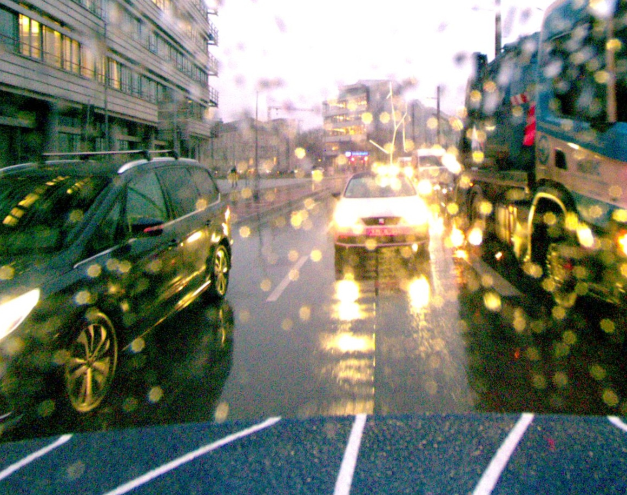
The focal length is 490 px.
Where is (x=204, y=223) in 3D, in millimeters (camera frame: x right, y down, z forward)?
(-1233, -302, 5883)

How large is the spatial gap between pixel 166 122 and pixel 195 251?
23411 millimetres

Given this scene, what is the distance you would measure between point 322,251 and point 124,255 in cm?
627

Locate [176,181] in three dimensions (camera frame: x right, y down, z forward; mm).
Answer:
(-1461, -736, 5468)

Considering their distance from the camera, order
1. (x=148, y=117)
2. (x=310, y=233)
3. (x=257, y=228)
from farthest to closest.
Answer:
(x=148, y=117) > (x=257, y=228) > (x=310, y=233)

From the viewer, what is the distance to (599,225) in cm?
371

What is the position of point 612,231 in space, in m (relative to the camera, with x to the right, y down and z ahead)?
(2.26, -0.11, 3.53)

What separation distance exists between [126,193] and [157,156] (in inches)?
1354

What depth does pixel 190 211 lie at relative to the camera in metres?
5.60

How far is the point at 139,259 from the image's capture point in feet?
13.4

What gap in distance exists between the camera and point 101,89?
2436 centimetres

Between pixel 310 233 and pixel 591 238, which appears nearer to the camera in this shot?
pixel 591 238

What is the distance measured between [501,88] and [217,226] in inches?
183

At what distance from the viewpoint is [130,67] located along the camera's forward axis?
27633 millimetres

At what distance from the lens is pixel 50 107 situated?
21320mm

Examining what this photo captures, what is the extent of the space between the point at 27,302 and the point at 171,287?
155 cm

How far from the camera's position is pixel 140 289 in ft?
13.4

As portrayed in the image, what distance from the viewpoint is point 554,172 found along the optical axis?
446cm

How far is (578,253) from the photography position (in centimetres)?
396

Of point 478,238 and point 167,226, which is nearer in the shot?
point 167,226

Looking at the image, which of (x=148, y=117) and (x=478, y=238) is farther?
(x=148, y=117)

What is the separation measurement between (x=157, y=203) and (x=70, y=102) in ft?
66.6

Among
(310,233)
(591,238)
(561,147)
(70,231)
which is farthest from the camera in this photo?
(310,233)
